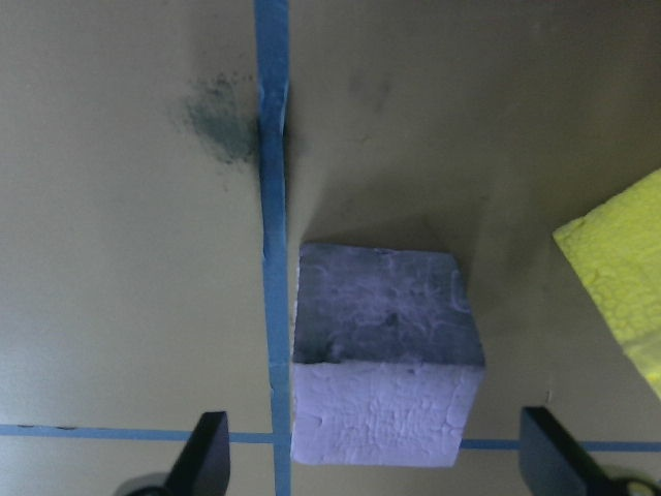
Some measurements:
Prompt: How far into the scene is the spot at (631, 435), counting from the camera?
Response: approximately 26.7cm

Prompt: Tell me the distance from the camera to the spot at (347, 106).
Response: approximately 15.8cm

Prompt: Find the distance between the spot at (377, 474) and the camera.
Response: approximately 29.0cm

Prompt: farther from camera: the spot at (443, 28) than the spot at (410, 228)? Answer yes or no.
Response: no

Prompt: Between the spot at (410, 228) and the spot at (347, 106), how far is it?
Response: approximately 5.5cm

Prompt: Tell me how much more distant the spot at (14, 421) is than the spot at (334, 314).
Response: approximately 10.1cm

Prompt: how far is the spot at (443, 28) from the spot at (14, 421) in real life
Response: approximately 28.8cm

